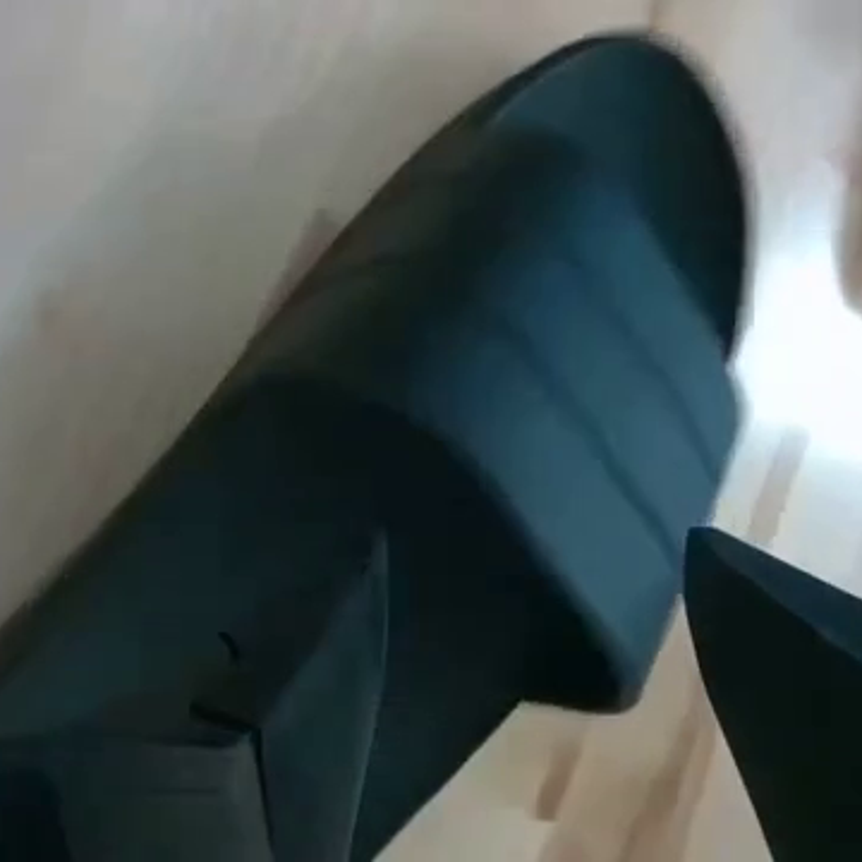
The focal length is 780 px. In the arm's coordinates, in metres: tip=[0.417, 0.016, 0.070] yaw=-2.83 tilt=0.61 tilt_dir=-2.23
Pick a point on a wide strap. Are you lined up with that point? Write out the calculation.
Wide strap: at (511, 408)
Going straight down, the gripper lands at: (448, 529)
Error right in the picture ≈ 0.008 m
Error up in the picture ≈ 0.022 m
Picture right, in the arm's axes = (cos(yaw), sin(yaw)) = (cos(-2.83), sin(-2.83)) = (-0.952, -0.307)
Picture up, in the arm's axes = (-sin(yaw), cos(yaw)) = (0.307, -0.952)
Move = error right × picture right + error up × picture up = 0.008 × (-0.952, -0.307) + 0.022 × (0.307, -0.952) = (-0.001, -0.023) m
Goal = tip + move = (0.417, 0.016) + (-0.001, -0.023) = (0.416, -0.007) m
Distance to move = √((-0.001)² + (-0.023)²) = 0.023 m
Lined up (within 0.02 m)? 0.023 ≥ 0.02, so no
